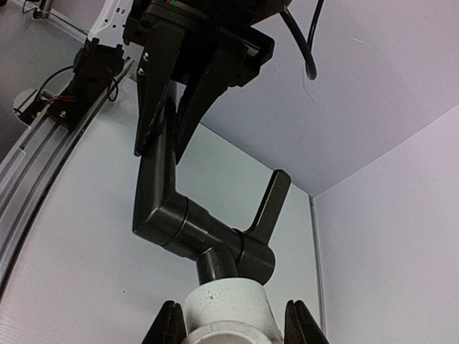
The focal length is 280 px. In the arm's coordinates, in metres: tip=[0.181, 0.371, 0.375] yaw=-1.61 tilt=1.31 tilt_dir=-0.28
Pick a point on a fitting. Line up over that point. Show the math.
Fitting: pixel (230, 306)
Going straight down, the gripper lands at: (253, 312)
Offset right in the image: about -0.011 m
Offset up in the image: about 0.001 m
Image right, in the arm's axes = (cos(yaw), sin(yaw)) = (cos(-1.61), sin(-1.61)) = (-0.039, -0.999)
Image up, in the arm's axes = (-sin(yaw), cos(yaw)) = (0.999, -0.039)
Move = offset right * image right + offset up * image up = -0.011 * (-0.039, -0.999) + 0.001 * (0.999, -0.039) = (0.001, 0.011) m
Goal = tip + move = (0.181, 0.371) + (0.001, 0.011) = (0.182, 0.382) m
Distance to move = sqrt(0.001^2 + 0.011^2) = 0.011 m
Already lined up (within 0.02 m)? 0.011 < 0.02, so yes
